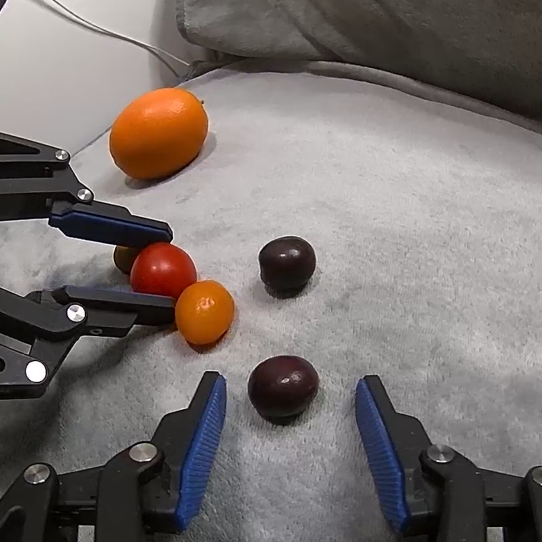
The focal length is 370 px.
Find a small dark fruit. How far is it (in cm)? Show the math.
Position in the image: (283, 383)
Endpoints: (253, 405), (313, 367)
Size in the image = sqrt((313 - 253)^2 + (405 - 367)^2) = 71 px
Real size: about 2.3 cm
Depth = focal length * real size / size in the image = 370 * 2.3 / 71 = 12.0 cm
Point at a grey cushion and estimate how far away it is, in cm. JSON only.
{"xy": [474, 276], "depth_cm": 14.0}
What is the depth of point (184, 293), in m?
0.148
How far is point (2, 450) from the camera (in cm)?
13.0
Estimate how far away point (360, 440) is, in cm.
11.1
